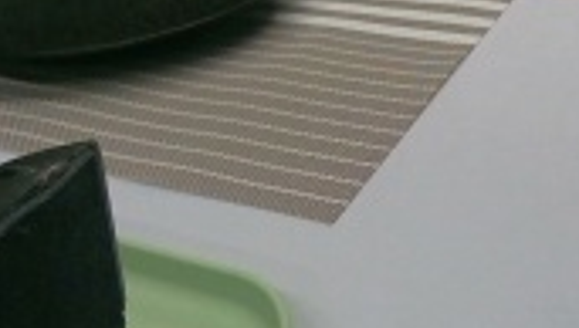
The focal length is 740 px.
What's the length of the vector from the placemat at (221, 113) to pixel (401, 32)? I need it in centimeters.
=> 11.2
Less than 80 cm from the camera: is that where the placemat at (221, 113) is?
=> Yes
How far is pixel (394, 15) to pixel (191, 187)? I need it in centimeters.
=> 17.5
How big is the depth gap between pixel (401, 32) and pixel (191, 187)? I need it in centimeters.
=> 9.2
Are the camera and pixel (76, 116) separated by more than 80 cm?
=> No
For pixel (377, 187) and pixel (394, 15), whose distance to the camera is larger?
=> pixel (394, 15)
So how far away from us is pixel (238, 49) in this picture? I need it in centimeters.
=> 40.6
